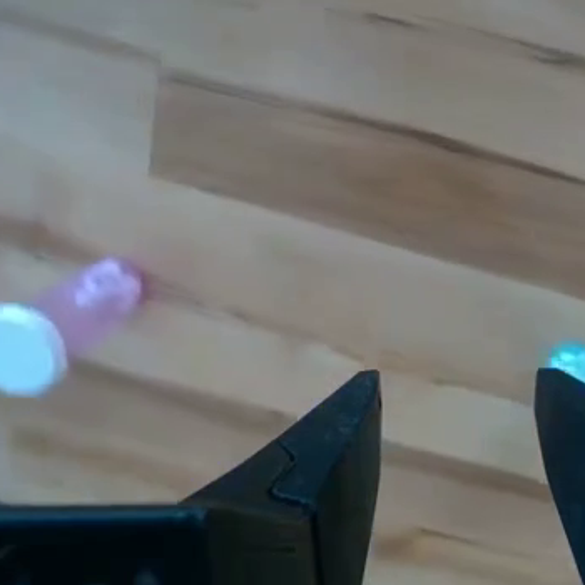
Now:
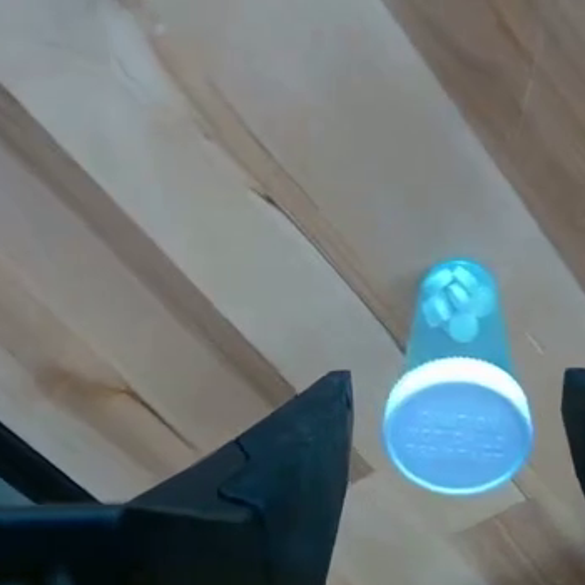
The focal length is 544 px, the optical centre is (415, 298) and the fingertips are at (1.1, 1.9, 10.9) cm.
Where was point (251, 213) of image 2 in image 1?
[437, 395]
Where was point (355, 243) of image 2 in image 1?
[498, 375]
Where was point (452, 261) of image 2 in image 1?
[556, 352]
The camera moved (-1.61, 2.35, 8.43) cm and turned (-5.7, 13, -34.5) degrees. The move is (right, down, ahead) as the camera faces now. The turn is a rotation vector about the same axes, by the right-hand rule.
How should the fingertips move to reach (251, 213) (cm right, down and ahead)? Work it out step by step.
In image 1: (437, 395)
Lens distortion: small
Without the rotation = (437, 395) rotated by (5.7, -13, 34.5) degrees = (276, 303)
Shift in y = 303 − 213 = 90 px
Pixels from centre = 303 − 298 = 5 px
Depth = (focal length × move down − pixels from centre × move ahead) ÷ shift = (544 × 2.35 − 5 × 8.43) ÷ 90 = (1278.4 − 42.15) ÷ 90 = 1236.25 ÷ 90 = 13.7 cm
Right of the camera = (x − centre x) × depth ÷ focal length = (251 − 415) × 13.7 ÷ 544 = -4.1 cm
Down from the camera = (y − centre y) × depth ÷ focal length = (213 − 298) × 13.7 ÷ 544 = -2.1 cm
From the fingertips = (right, down, depth) − fingertips = (-4.1, -2.1, 13.7) − (1.1, 1.9, 10.9) = (-5.2, -4.0, 2.8) cm
Between the fingers? no
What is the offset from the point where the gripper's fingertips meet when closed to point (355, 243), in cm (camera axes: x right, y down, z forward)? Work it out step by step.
In image 1: (498, 375)
Lens distortion: small
Without the rotation = (498, 375) rotated by (5.7, -13, 34.5) degrees = (339, 320)
Shift in y = 320 − 243 = 77 px
Pixels from centre = 320 − 298 = 22 px
Depth = (focal length × move down − pixels from centre × move ahead) ÷ shift = (544 × 2.35 − 22 × 8.43) ÷ 77 = (1278.4 − 185.46) ÷ 77 = 1092.94 ÷ 77 = 14.2 cm
Right of the camera = (x − centre x) × depth ÷ focal length = (355 − 415) × 14.2 ÷ 544 = -1.6 cm
Down from the camera = (y − centre y) × depth ÷ focal length = (243 − 298) × 14.2 ÷ 544 = -1.4 cm
From the fingertips = (right, down, depth) − fingertips = (-1.6, -1.4, 14.2) − (1.1, 1.9, 10.9) = (-2.7, -3.3, 3.3) cm
Between the fingers? no
